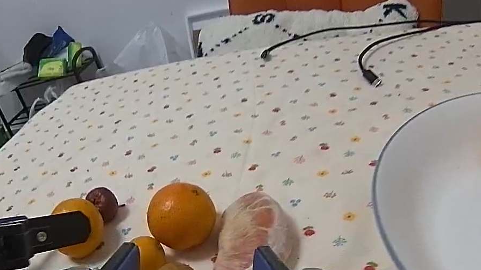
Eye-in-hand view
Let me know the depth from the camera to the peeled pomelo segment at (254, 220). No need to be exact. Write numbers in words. twenty-two centimetres
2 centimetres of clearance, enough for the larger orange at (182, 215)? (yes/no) no
